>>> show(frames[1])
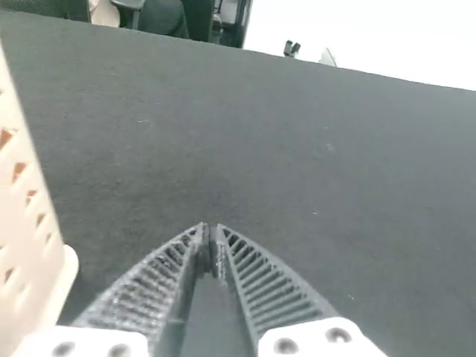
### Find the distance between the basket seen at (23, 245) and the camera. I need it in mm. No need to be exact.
It's 141 millimetres away.

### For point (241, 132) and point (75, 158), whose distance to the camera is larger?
Point (241, 132) is the farther one.

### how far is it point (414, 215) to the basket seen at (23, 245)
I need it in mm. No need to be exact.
Roughly 286 millimetres in a straight line.

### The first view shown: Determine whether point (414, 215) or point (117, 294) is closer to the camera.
Point (117, 294), it seems.

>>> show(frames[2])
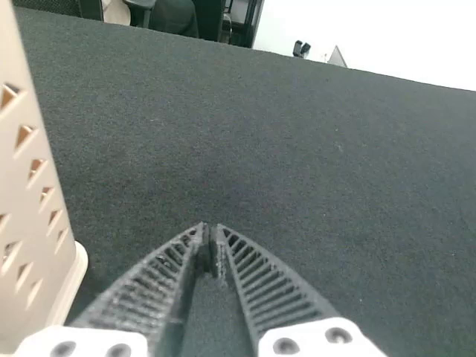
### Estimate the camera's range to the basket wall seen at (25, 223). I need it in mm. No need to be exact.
Estimated at 131 millimetres.

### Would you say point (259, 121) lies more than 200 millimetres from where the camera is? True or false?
True

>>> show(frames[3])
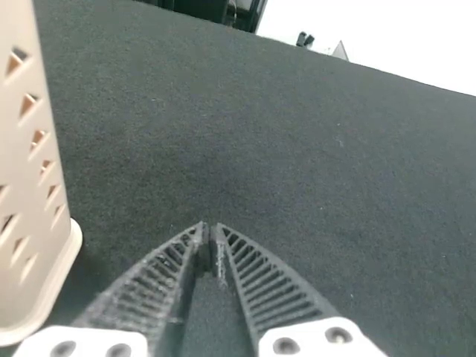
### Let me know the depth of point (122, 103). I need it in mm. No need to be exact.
Estimated at 295 millimetres.

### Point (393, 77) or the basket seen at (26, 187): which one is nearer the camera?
I'd say the basket seen at (26, 187).

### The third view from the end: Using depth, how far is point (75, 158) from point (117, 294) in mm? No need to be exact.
I'd say 205 millimetres.

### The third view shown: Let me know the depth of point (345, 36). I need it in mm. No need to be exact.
Point (345, 36) sits about 1513 millimetres away.

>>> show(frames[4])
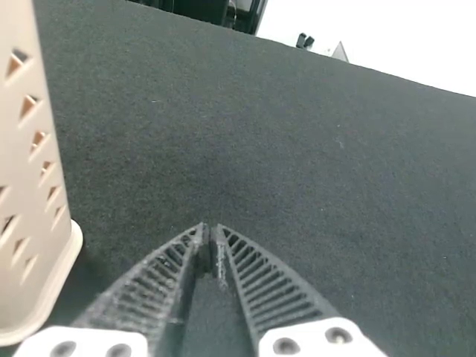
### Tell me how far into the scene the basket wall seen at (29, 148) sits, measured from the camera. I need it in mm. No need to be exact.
122 millimetres or so.

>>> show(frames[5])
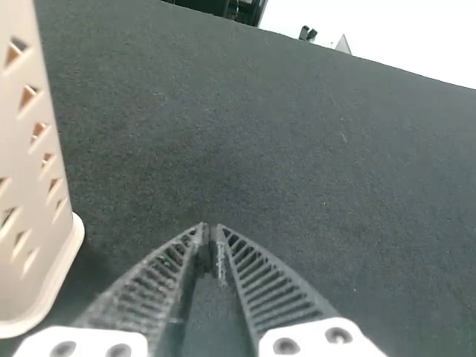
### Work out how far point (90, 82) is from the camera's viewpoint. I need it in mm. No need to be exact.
Maybe 293 millimetres.

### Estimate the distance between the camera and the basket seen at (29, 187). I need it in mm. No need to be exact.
131 millimetres, roughly.

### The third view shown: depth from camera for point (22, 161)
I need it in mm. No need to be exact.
The camera is 120 millimetres from point (22, 161).

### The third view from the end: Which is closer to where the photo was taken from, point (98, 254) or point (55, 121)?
Point (98, 254) is closer to the camera.

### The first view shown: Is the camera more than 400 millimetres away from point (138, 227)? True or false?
False

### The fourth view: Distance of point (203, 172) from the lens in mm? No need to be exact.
I'd estimate 269 millimetres.

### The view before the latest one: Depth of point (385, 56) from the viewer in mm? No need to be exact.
1274 millimetres.

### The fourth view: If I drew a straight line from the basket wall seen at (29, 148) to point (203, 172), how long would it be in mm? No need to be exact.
About 155 millimetres, straight-line.

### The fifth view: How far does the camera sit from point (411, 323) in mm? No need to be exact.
Estimated at 224 millimetres.

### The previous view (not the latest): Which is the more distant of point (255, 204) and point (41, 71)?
Point (255, 204), I'd say.

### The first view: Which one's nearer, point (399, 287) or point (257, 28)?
Should be point (399, 287).

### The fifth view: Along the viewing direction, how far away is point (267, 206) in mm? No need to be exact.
Around 256 millimetres.

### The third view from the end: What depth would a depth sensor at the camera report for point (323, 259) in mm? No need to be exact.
Somewhere near 243 millimetres.

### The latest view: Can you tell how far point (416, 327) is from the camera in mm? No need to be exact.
About 223 millimetres.

